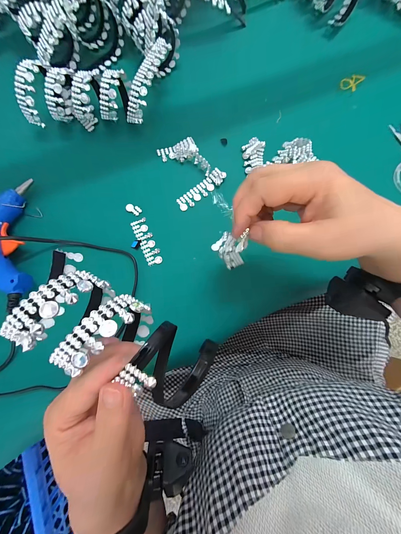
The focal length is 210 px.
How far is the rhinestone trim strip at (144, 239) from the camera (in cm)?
27.7
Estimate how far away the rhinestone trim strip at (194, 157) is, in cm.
28.8
